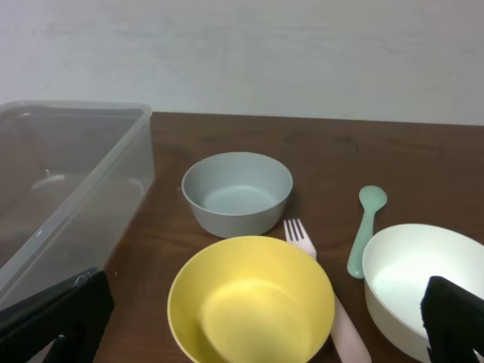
Is the statement 'the pale green utensil seen at (373, 198) is to the left of the gripper, as the camera sees it' true or false?
[a] true
[b] false
Answer: b
Dragging the pale green utensil seen at (373, 198) to the left in the image: away from the centre or toward the centre?
[a] toward the centre
[b] away from the centre
Answer: a
Would the white fork seen at (347, 339) have a smaller row number than the pale green utensil seen at (373, 198) in an image array where row 0 is the top?
[a] yes
[b] no
Answer: b
In a depth visualization where nearer surfaces are drawn brighter, which would appear brighter, the pale green utensil seen at (373, 198) or the white fork seen at (347, 339)?
[a] the white fork
[b] the pale green utensil
Answer: a
